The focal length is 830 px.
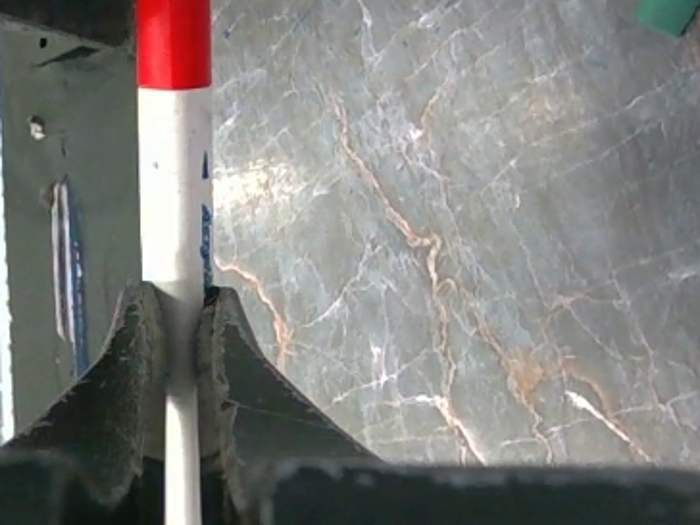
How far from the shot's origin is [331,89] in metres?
0.28

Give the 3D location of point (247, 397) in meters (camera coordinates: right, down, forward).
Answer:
(-0.012, 0.015, 0.094)

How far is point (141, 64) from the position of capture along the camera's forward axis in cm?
13.3

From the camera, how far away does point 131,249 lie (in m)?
0.34

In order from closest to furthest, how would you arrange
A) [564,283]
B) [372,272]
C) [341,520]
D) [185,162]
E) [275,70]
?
[341,520] → [185,162] → [564,283] → [372,272] → [275,70]

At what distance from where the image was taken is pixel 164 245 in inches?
5.36

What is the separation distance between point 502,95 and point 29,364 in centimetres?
25.5

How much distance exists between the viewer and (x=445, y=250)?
0.26 m

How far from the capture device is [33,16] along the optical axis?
0.14 meters

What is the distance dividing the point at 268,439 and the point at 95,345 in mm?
292

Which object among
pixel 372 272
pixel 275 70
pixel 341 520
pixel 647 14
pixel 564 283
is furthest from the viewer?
pixel 275 70

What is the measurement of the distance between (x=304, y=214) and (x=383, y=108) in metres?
0.05

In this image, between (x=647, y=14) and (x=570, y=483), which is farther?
(x=647, y=14)

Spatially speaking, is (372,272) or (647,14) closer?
(647,14)

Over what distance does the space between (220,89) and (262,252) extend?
6.6 cm

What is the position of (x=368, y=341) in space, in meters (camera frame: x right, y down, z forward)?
(0.005, 0.025, 0.275)

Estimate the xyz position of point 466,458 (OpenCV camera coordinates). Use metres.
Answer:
(0.032, 0.057, 0.256)

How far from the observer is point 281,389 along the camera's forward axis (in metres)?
0.10

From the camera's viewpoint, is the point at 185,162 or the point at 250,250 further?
the point at 250,250

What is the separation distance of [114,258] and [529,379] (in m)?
0.18

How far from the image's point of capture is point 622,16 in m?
0.23

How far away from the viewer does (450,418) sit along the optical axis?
0.26m

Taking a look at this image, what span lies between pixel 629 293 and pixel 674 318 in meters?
0.01
